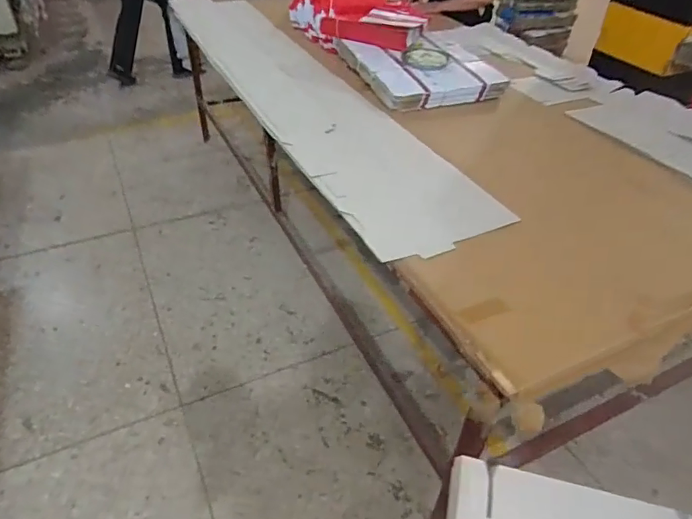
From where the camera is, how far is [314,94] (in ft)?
5.507

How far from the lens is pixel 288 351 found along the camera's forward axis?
169.1 centimetres

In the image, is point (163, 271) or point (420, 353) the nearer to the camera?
point (420, 353)

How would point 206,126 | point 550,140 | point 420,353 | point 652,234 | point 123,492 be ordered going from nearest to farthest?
1. point 652,234
2. point 123,492
3. point 550,140
4. point 420,353
5. point 206,126

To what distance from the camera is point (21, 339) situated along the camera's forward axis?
167.0 cm

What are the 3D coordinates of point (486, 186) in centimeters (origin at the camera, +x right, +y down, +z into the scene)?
(41.4, -21.6, 145.0)

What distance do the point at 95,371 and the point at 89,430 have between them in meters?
0.216

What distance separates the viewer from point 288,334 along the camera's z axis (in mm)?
1746

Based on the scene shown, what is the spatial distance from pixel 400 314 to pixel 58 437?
1.125 metres

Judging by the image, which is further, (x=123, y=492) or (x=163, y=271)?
(x=163, y=271)

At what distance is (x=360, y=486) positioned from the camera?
1.360 m

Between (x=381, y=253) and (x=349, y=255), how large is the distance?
3.118 ft

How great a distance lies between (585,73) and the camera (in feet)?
6.039

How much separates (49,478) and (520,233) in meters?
1.435

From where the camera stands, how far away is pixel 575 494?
467 mm

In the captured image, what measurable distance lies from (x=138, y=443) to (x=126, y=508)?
183 millimetres

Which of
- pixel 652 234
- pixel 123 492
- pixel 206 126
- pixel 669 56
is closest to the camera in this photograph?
pixel 652 234

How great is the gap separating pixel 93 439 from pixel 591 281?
1420mm

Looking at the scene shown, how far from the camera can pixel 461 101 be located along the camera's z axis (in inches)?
62.27

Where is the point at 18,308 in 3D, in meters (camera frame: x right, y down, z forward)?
(-1.187, 0.179, 1.779)

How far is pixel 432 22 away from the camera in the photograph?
7.142 feet

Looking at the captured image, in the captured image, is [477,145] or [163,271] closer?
[477,145]

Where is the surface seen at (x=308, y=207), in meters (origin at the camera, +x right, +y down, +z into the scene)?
(-0.165, -0.227, 2.146)
